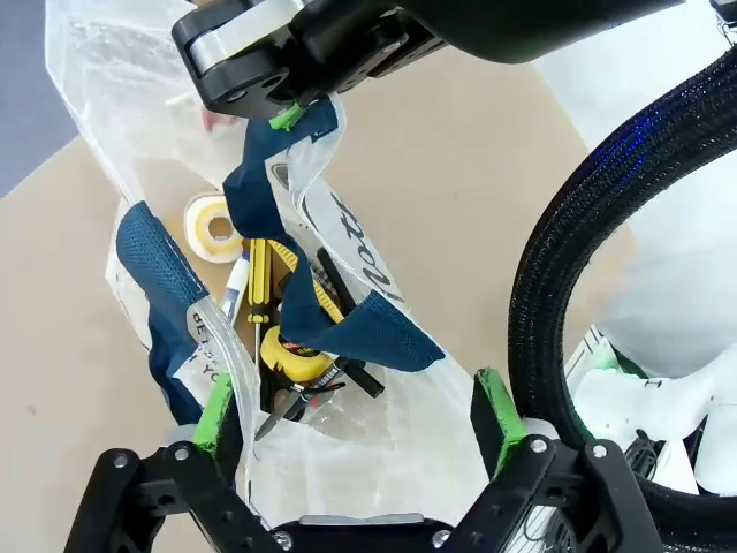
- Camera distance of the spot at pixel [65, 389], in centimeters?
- 31.9 centimeters.
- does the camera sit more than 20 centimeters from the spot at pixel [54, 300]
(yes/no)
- Yes.
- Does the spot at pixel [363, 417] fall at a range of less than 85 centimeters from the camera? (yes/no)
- Yes.
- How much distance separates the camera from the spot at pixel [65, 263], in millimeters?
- 332 millimeters.
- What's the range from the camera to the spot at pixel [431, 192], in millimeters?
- 487 millimeters.
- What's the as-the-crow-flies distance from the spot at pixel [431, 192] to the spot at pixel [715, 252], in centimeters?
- 102.9 centimeters.
